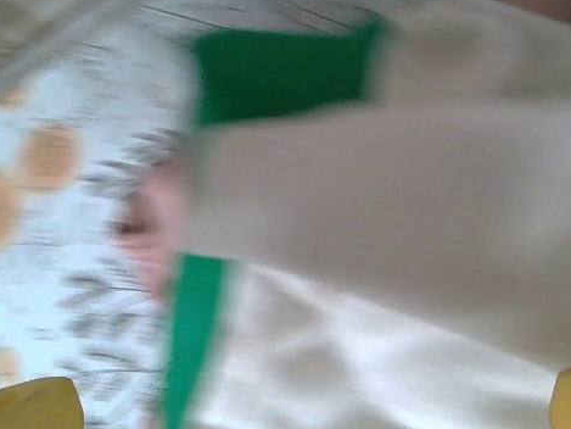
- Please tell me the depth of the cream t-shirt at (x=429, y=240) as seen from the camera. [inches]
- About 4.1 inches from the camera.
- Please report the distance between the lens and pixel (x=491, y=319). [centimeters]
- I'd say 9.8 centimeters.
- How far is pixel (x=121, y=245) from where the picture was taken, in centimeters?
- Roughly 19.2 centimeters.
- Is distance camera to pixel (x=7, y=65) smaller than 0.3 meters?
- yes
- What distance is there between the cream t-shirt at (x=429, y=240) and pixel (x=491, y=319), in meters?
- About 0.021 meters.
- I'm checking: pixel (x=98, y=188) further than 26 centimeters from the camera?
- no
